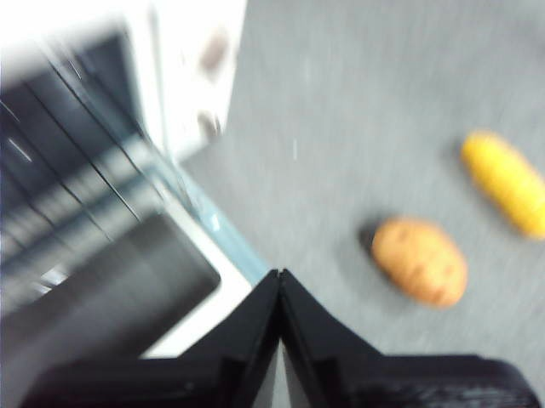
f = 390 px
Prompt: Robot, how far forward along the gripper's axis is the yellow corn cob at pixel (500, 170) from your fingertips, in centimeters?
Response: 30.8

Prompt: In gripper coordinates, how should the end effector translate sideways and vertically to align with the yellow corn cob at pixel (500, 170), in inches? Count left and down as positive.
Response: [-9.5, 1.7]

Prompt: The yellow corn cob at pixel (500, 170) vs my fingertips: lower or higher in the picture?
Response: higher

